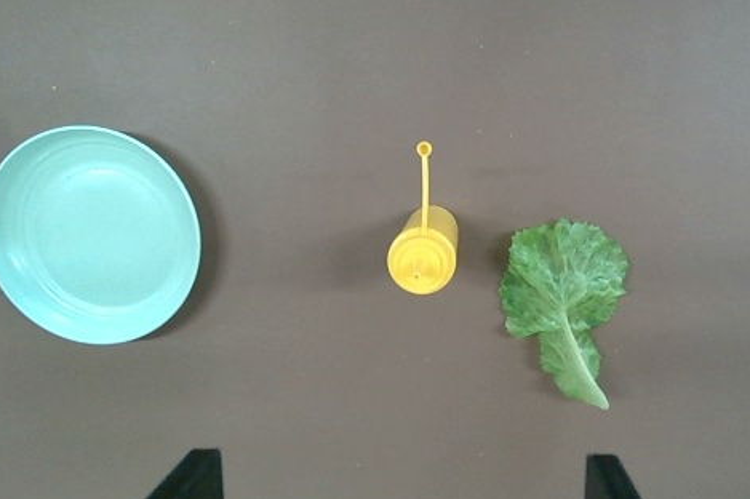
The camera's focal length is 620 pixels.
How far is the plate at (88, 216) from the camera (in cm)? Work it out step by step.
Physical size ≈ 20.0 cm
Edge pixels: (10, 153), (172, 315)
Size in pixels = √((172 − 10)² + (315 − 153)²) = 229 px
Depth = focal length × physical size ÷ size in pixels = 620 × 20.0 ÷ 229 = 54.1 cm
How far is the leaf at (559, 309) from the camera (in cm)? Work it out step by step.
Physical size ≈ 13.8 cm
Edge pixels: (550, 373), (573, 223)
Size in pixels = √((573 − 550)² + (373 − 223)²) = 152 px
Depth = focal length × physical size ÷ size in pixels = 620 × 13.8 ÷ 152 = 56.3 cm
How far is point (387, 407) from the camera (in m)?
0.597
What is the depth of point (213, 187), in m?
0.566
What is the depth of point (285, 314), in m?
0.584
